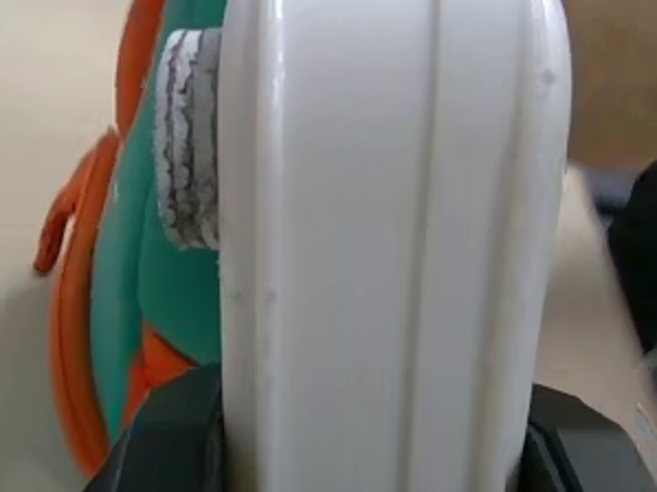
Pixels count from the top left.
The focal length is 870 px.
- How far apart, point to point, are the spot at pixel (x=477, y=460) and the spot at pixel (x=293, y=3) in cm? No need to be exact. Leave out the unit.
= 4
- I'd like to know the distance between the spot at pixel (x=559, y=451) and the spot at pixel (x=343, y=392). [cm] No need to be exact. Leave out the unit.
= 2
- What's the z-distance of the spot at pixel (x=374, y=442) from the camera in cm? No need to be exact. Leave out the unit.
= 7
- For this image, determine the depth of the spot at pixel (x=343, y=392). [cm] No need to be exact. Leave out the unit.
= 7
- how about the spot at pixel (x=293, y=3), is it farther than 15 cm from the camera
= no
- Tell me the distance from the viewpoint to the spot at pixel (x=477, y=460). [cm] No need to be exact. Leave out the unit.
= 7
